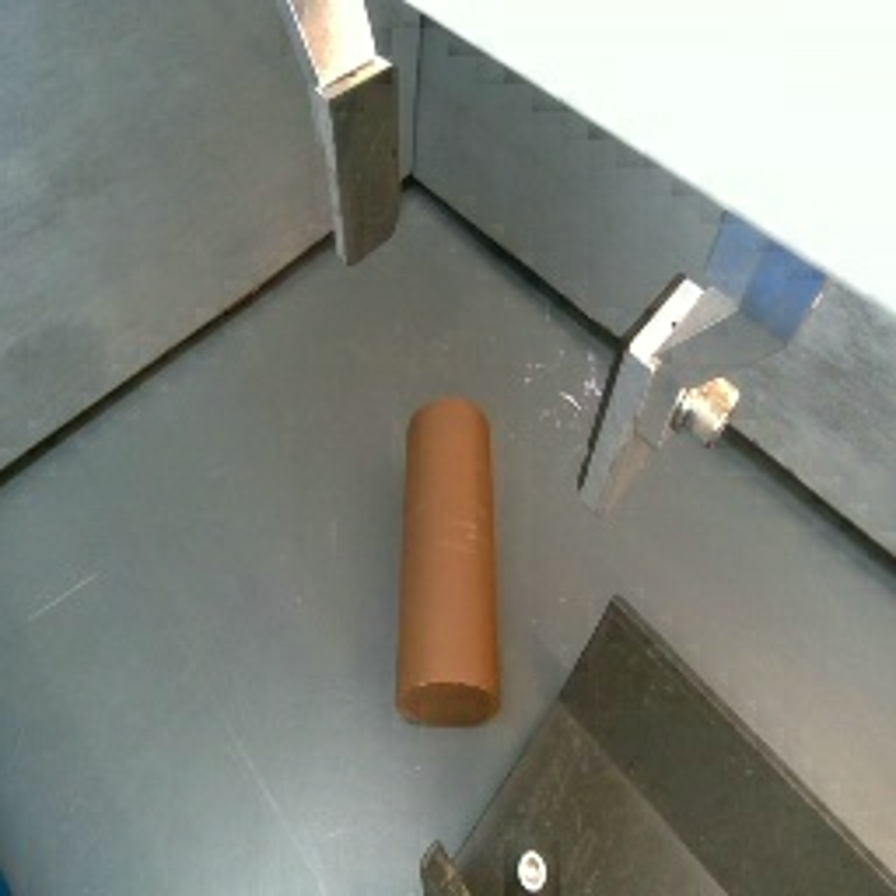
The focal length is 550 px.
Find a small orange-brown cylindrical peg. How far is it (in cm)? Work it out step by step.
Pixel: (449, 579)
Edges: (404, 561), (495, 561)
Size in pixels = 495 - 404 = 91 px
Actual size ~ 3.7 cm
Distance from the camera = focal length * actual size / size in pixels = 550 * 3.7 / 91 = 22.4 cm
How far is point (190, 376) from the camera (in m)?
0.313
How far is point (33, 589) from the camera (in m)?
0.251
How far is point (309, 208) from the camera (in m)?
0.352
